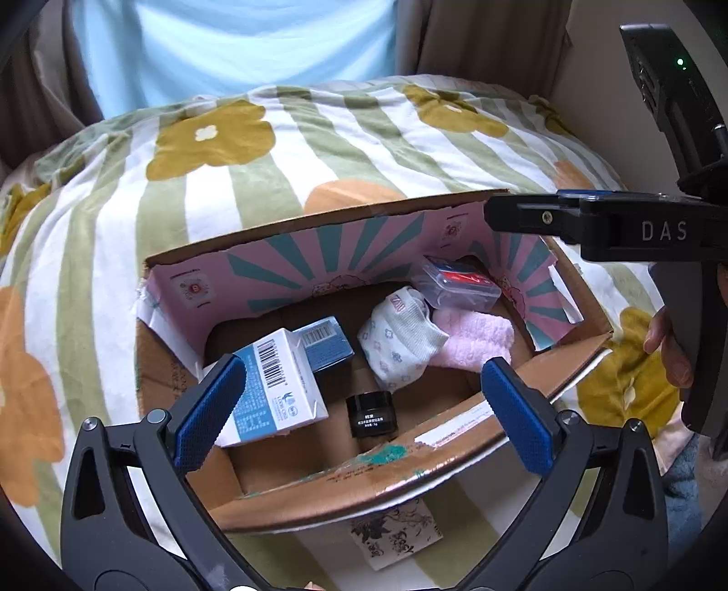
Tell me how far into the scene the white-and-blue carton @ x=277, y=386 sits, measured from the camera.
16.3 centimeters
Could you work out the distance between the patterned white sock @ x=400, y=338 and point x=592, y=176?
68.8 centimeters
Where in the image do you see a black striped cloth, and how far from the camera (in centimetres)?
I can't tell, because I don't see any black striped cloth.
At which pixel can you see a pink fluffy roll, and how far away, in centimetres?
x=473, y=336, 21.1 centimeters
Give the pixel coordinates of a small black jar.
x=371, y=413
